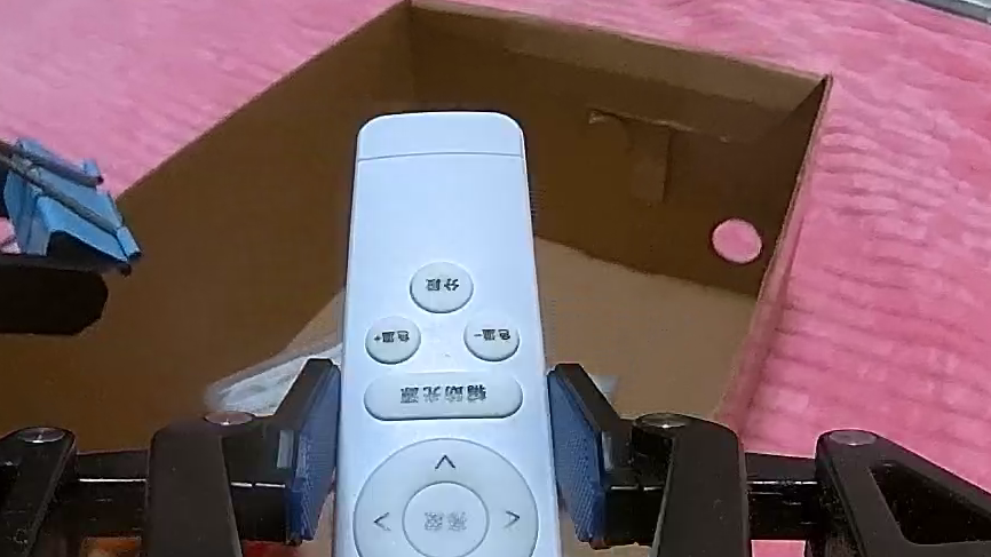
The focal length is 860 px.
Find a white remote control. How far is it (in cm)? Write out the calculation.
Pixel: (442, 360)
Opposite edges: (340, 365), (547, 365)
Span in pixels = 547 − 340 = 207 px
Actual span ≈ 3.5 cm
Distance = focal length × actual span / span in pixels = 860 × 3.5 / 207 = 14.5 cm
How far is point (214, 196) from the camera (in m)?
0.337
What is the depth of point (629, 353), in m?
0.382
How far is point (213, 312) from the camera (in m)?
0.351
